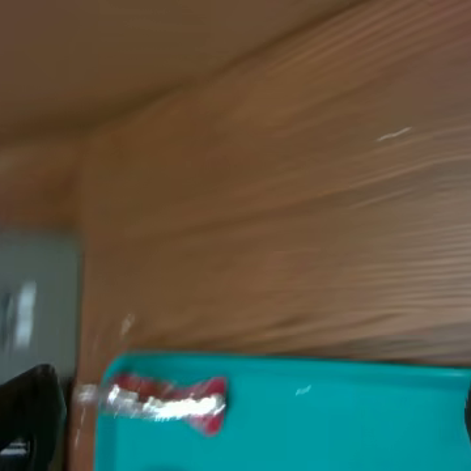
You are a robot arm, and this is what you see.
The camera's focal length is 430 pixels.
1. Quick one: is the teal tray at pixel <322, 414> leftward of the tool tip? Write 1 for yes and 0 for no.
0
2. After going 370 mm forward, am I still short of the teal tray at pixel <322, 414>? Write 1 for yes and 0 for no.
0
